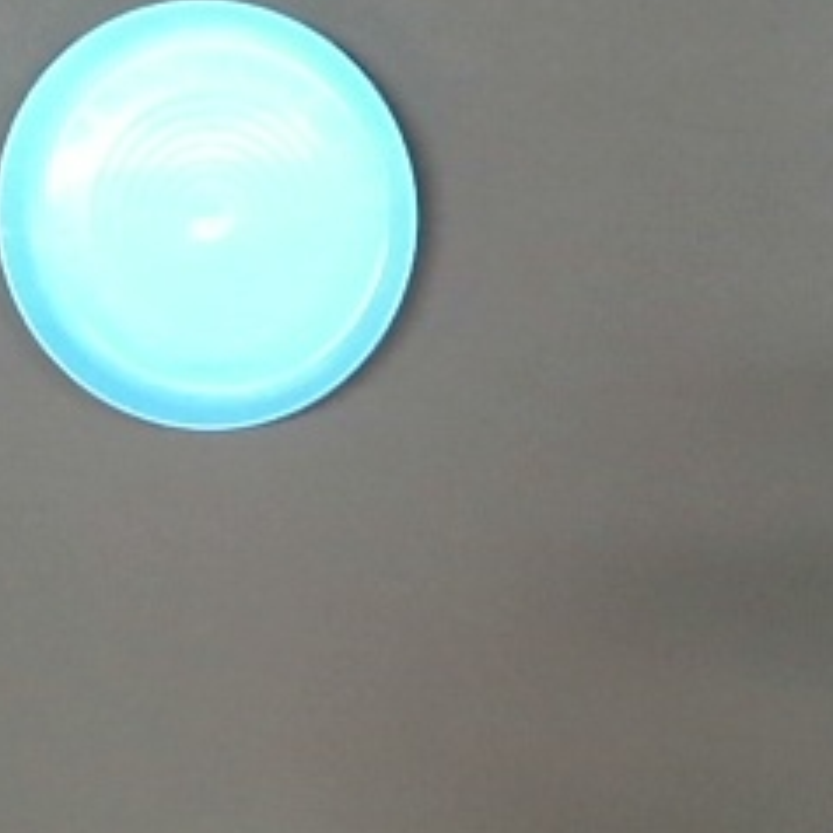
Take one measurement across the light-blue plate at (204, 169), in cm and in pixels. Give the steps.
True size ≈ 18.4 cm
Opposite edges: (206, 1), (206, 428)
Size in the image = 428 - 1 = 427 px
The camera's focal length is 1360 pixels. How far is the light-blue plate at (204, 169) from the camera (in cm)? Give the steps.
Distance = focal length * true size / size in the image = 1360 * 18.4 / 427 = 58.6 cm
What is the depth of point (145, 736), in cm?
64.8
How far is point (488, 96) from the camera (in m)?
0.591
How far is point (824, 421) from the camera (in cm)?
60.9
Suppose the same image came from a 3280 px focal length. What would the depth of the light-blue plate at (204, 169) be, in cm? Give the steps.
Distance = focal length * true size / size in the image = 3280 * 18.4 / 427 = 141.3 cm
